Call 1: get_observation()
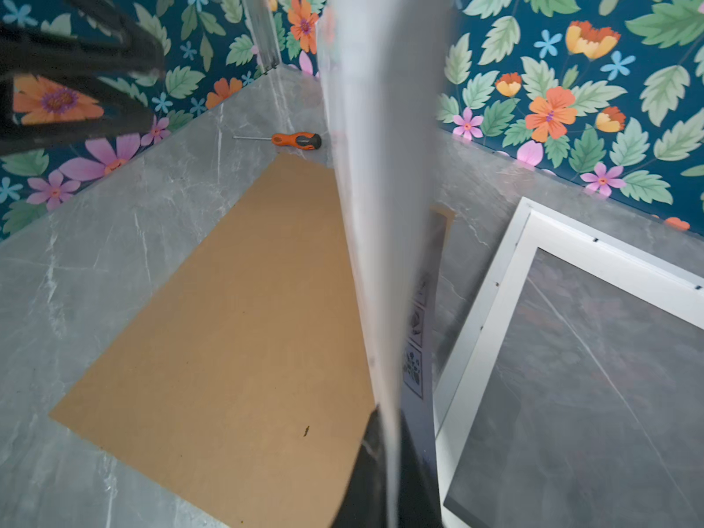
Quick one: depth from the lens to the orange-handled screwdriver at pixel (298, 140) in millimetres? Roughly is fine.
504
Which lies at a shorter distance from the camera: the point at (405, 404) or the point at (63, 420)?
point at (405, 404)
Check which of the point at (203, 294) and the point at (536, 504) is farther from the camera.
point at (203, 294)
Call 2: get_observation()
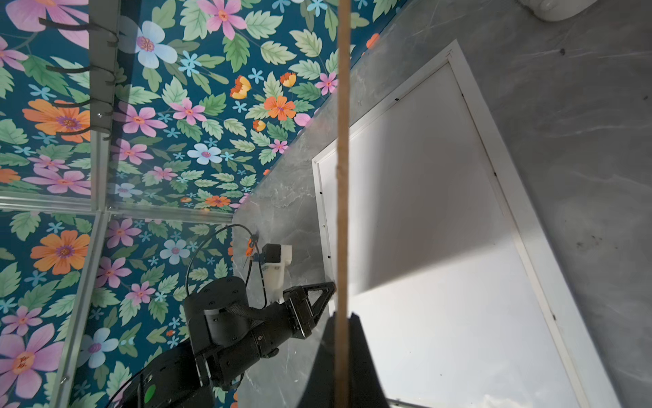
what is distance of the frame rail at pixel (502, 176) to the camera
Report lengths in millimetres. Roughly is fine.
277
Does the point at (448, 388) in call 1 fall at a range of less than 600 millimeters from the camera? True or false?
true
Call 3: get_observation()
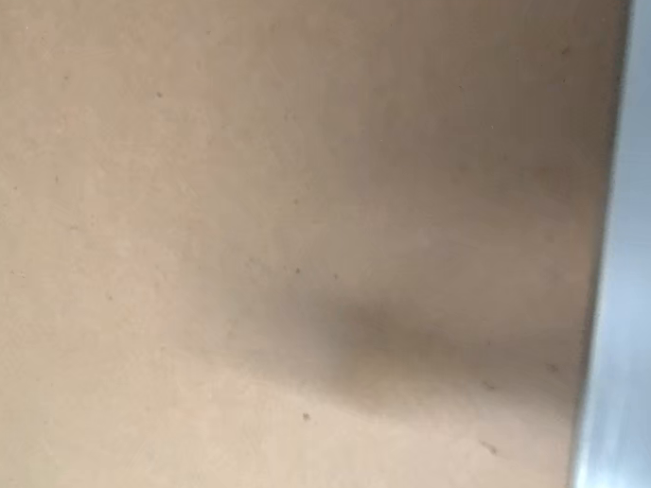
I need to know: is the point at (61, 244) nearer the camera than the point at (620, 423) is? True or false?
false
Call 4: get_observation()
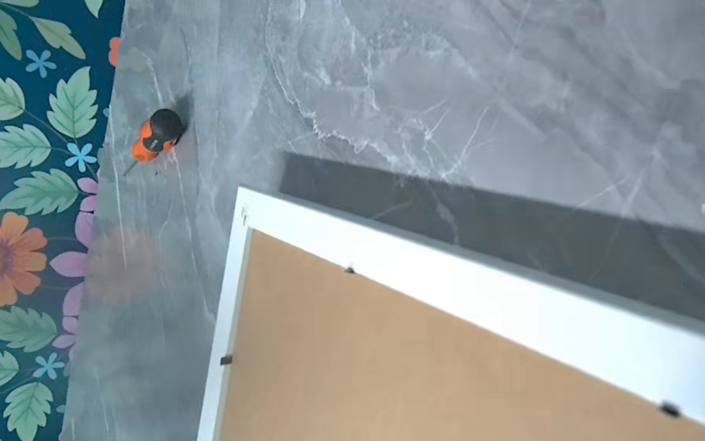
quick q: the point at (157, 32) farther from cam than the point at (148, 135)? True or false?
true
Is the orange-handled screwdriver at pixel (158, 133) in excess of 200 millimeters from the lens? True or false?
true
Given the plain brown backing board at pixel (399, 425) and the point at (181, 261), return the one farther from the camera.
point at (181, 261)
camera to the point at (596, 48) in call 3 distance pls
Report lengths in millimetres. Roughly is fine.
72
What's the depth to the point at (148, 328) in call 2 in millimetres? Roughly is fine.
719
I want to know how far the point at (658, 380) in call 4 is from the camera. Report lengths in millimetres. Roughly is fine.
120
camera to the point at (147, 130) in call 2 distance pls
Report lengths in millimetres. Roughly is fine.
566
